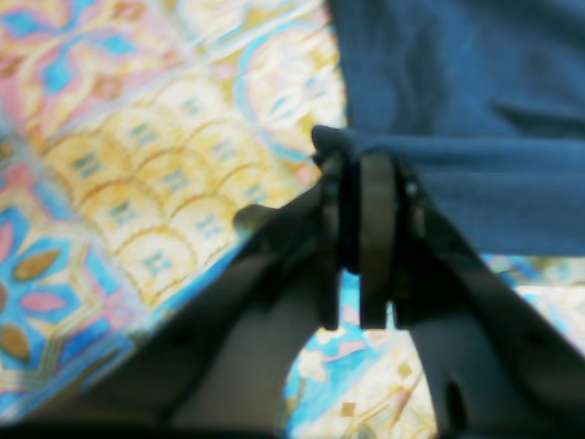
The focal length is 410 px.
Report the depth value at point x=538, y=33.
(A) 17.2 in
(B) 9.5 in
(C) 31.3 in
(B)

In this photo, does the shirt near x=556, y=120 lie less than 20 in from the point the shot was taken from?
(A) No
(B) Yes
(B)

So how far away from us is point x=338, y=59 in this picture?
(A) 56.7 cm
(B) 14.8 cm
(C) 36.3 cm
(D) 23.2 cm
(D)

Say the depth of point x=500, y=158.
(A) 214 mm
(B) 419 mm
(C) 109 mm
(A)

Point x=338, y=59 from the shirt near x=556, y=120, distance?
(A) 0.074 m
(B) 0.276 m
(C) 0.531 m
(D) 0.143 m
(D)

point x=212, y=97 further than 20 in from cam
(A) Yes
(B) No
(B)

